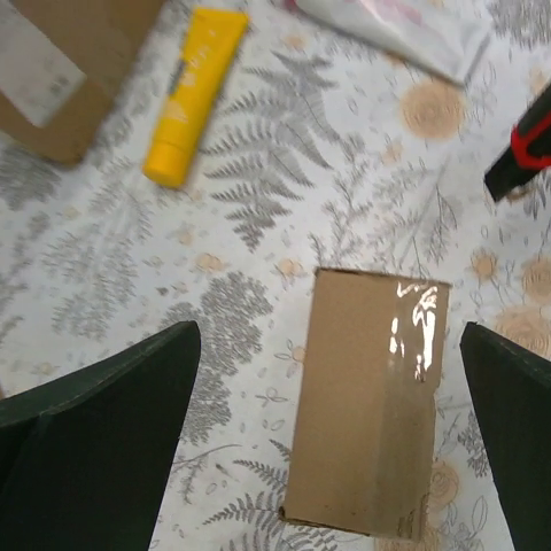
Prompt: How far past the fingertips, in the pointing direction, is the yellow tube located at 215,33? Measure in inches.
Response: 10.9 inches

Prompt: Must the jaws be moved left so they line up with the box located at 363,436? Yes or no?
Response: no

Prompt: Quick one: lateral offset from the jaws to the yellow tube located at 215,33? Measure in inches.
Response: left by 3.6 inches

